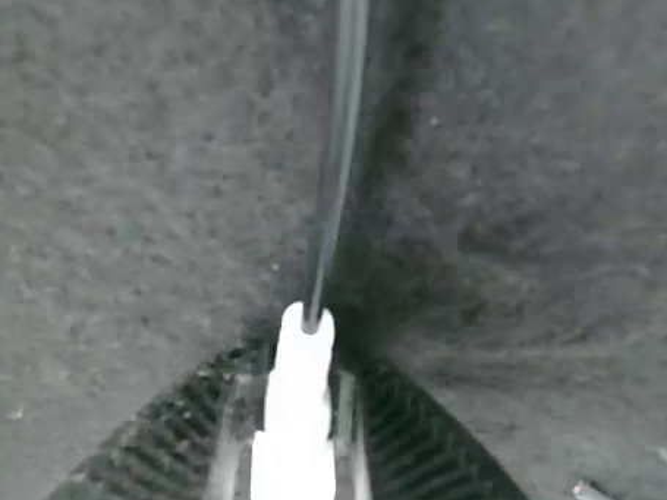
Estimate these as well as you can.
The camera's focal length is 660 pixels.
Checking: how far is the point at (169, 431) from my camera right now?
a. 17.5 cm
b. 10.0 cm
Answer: b
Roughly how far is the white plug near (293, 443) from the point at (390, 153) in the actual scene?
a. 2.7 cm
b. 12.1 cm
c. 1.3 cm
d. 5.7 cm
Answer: d
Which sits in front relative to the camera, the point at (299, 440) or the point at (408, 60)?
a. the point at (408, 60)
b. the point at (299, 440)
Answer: a
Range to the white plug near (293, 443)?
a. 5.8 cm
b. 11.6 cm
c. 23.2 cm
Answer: b
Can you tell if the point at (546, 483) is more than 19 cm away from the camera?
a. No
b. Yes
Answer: a
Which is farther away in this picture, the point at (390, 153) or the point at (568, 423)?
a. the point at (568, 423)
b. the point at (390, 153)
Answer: a
